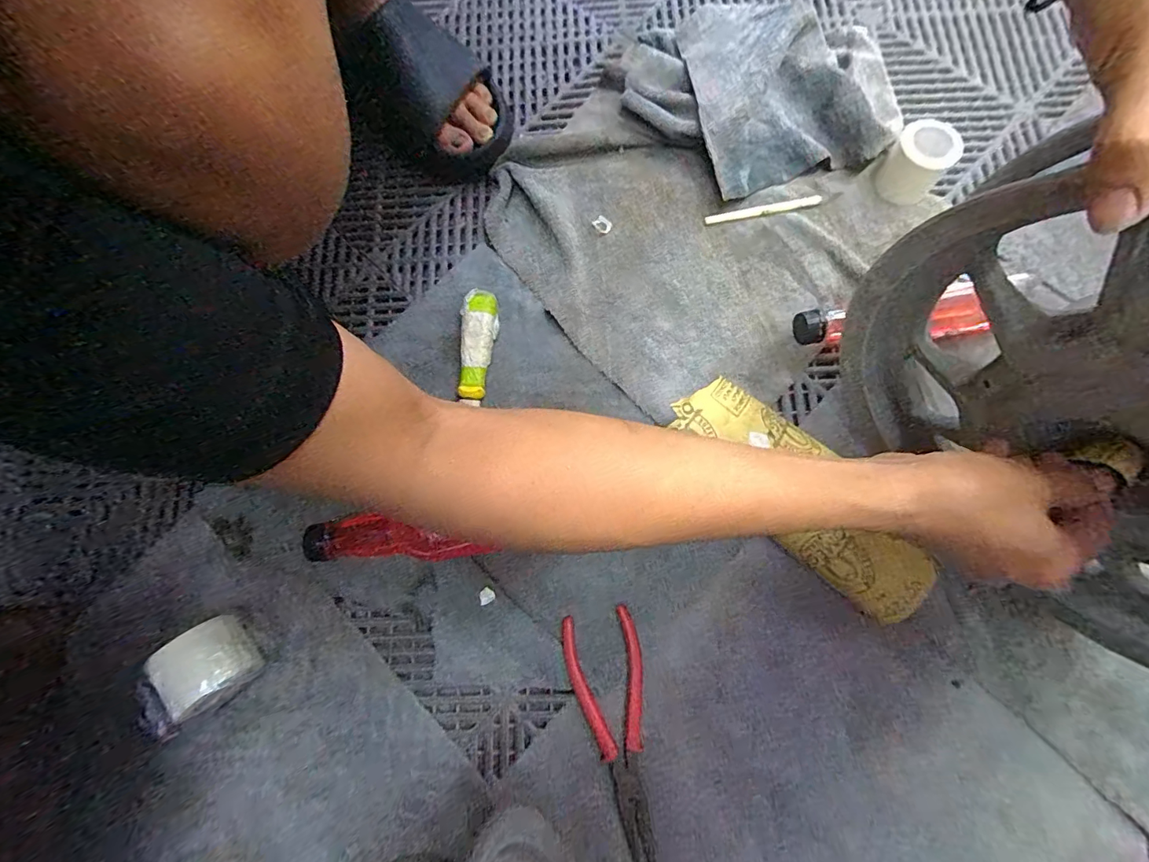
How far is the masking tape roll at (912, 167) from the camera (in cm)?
47.3
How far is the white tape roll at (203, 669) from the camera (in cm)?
39.0
